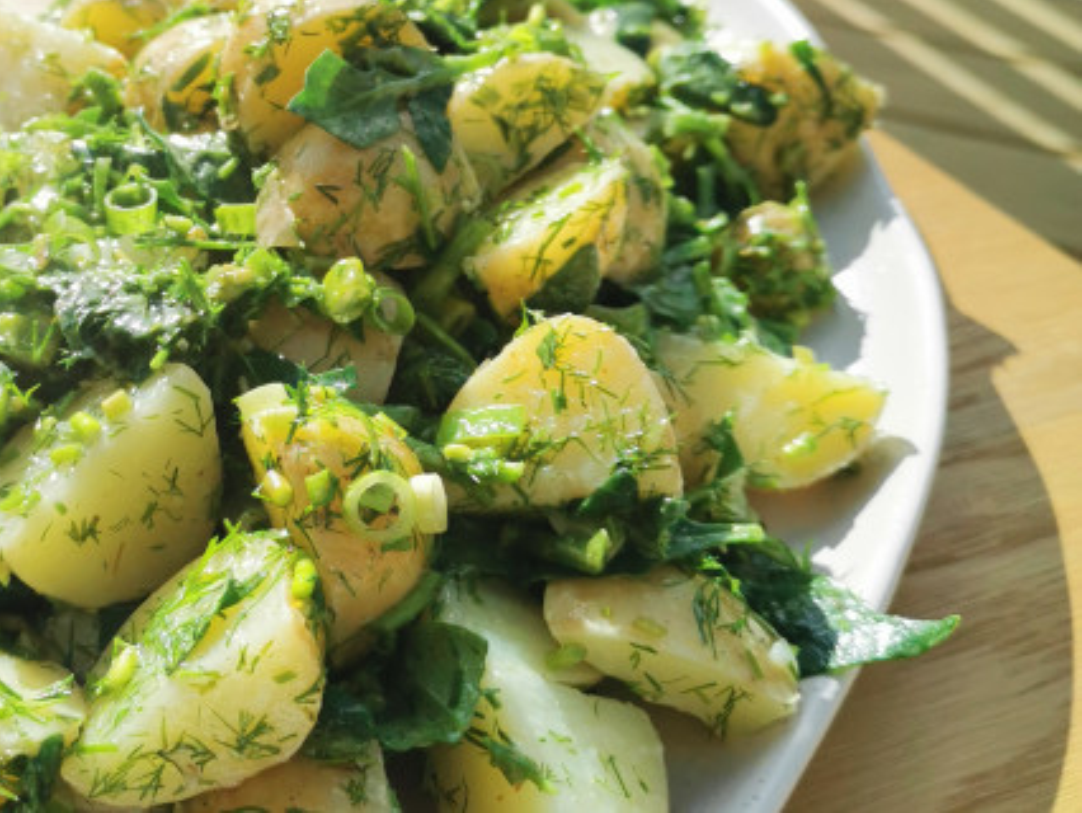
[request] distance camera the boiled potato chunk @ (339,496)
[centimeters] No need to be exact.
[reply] Approximately 37 cm
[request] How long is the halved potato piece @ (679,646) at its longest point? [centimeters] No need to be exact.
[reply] Approximately 4 cm
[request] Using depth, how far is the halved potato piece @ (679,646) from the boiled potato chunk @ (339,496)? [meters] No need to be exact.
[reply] Approximately 0.06 m
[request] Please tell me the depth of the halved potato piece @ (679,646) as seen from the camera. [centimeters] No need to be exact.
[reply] Approximately 38 cm
